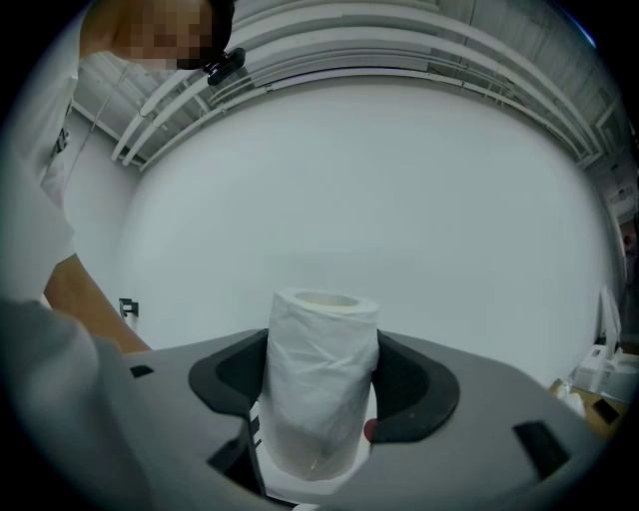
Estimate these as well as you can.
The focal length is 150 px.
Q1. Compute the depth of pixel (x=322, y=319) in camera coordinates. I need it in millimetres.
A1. Close to 75 mm.

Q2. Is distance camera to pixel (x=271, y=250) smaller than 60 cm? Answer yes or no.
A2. yes

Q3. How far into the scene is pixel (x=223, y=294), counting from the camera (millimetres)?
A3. About 447 mm from the camera.

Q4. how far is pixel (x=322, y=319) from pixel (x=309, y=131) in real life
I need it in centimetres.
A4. They're about 75.9 cm apart.

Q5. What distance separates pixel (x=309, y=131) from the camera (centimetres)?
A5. Its depth is about 55.8 cm.

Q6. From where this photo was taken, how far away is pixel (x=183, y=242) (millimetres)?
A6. Estimated at 549 mm.

